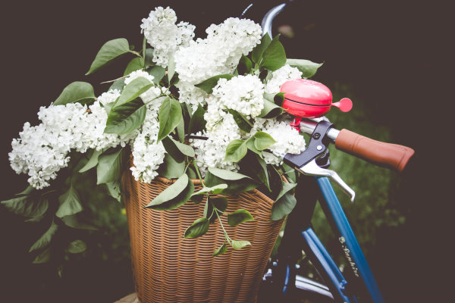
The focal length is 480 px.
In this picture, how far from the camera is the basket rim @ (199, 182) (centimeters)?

56.4

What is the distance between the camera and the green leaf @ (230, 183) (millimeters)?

557

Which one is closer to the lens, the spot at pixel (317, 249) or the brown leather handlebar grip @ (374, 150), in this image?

brown leather handlebar grip @ (374, 150)

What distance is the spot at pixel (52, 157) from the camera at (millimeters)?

590

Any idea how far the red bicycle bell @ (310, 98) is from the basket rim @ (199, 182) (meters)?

0.163

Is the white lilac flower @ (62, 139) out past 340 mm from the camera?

yes

